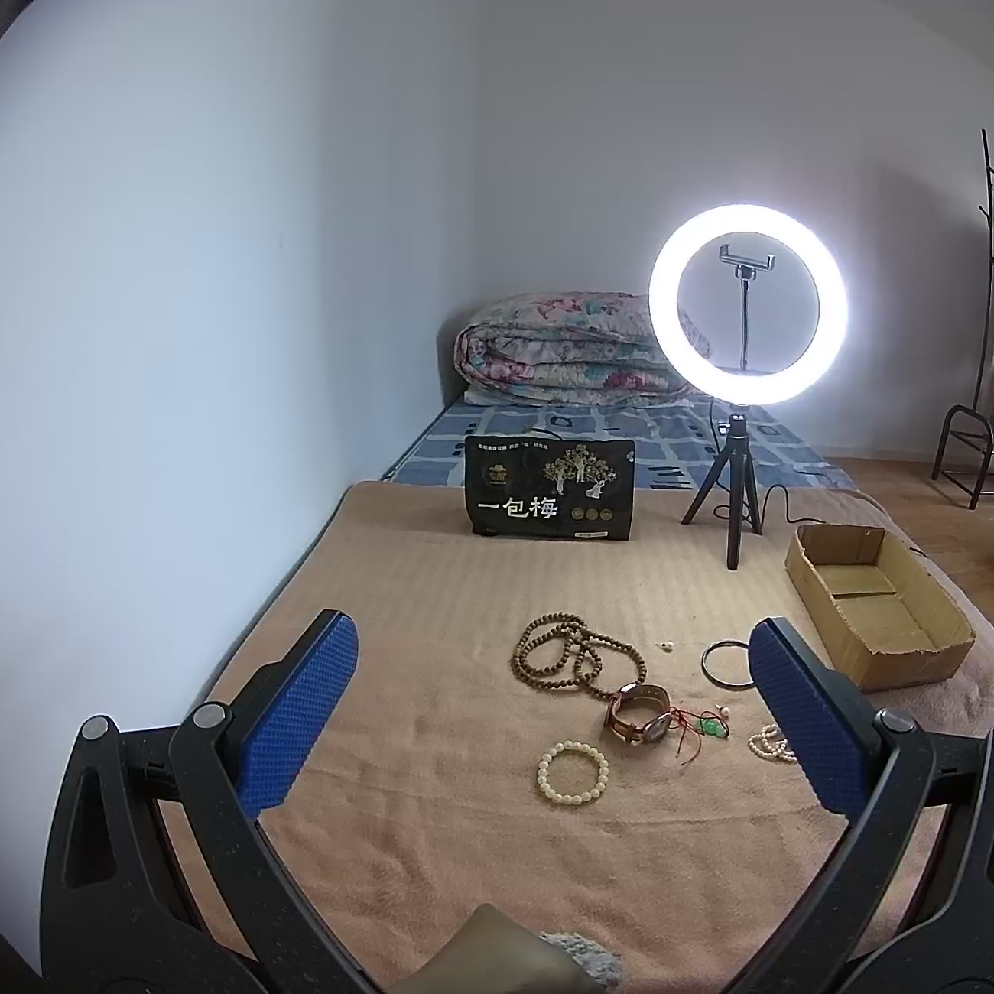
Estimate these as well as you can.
Q1. Were both items moved onto the same ray from the camera without changing their distances, which would be the occluder, the green pendant at (704, 727) or the tripod at (739, 498)?
A1. The green pendant.

Q2. If the robot grabbed at the view's centre and missed the tripod at (739, 498), on which side of the tripod at (739, 498) did that attempt land, right or left?
A2. Left.

Q3. Suppose one were moved onto the camera's line of sight to the other, both keeping their distances. Which of the tripod at (739, 498) or the green pendant at (704, 727) would do the blocking?
A3. The green pendant.

